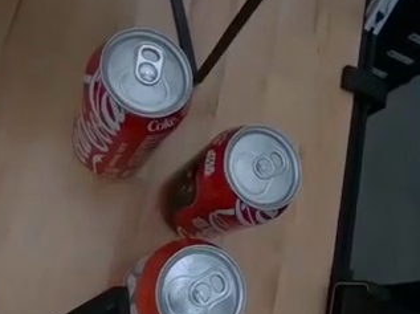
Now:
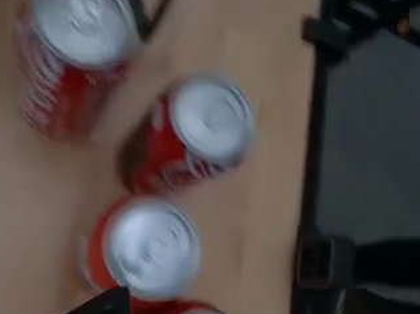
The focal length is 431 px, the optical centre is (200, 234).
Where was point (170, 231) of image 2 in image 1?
[216, 274]
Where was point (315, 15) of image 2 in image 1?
[355, 64]
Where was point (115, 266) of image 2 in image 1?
[164, 307]
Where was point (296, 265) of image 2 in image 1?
[329, 309]
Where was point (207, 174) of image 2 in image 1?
[253, 220]
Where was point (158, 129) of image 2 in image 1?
[208, 175]
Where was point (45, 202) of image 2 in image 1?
[90, 236]
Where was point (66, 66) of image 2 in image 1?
[126, 113]
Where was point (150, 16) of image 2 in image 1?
[199, 65]
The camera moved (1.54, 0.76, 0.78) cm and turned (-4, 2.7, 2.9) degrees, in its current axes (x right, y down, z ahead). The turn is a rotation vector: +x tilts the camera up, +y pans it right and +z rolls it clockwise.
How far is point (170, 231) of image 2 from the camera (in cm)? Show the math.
In image 1: (216, 274)
Lens distortion: small
Without the rotation = (216, 274) rotated by (4, -2.7, -2.9) degrees = (197, 243)
Parallax in x = 197 - 170 = 27 px
Pixels from centre = 197 - 200 = -3 px
Depth = (focal length * move right - pixels from centre * move ahead) / parallax = (431 * 1.54 - (-3) * 0.78) / 27 = (663.74 - (-2.34)) / 27 = 666.08 / 27 = 24.7 cm
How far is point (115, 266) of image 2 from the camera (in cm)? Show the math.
In image 1: (164, 307)
Lens distortion: small
Without the rotation = (164, 307) rotated by (4, -2.7, -2.9) degrees = (147, 279)
Parallax in x = 147 - 115 = 32 px
Pixels from centre = 147 - 200 = -53 px
Depth = (focal length * move right - pixels from centre * move ahead) / parallax = (431 * 1.54 - (-53) * 0.78) / 32 = (663.74 - (-41.34)) / 32 = 705.08 / 32 = 22.0 cm
